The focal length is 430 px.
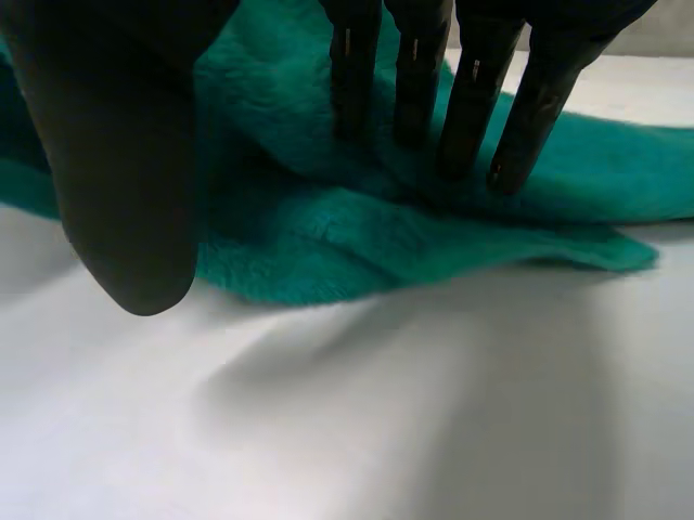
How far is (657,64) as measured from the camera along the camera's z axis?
48.2 cm

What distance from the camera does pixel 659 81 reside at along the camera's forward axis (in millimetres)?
418

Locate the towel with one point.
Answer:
(325, 237)

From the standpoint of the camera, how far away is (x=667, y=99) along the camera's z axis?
0.369 meters
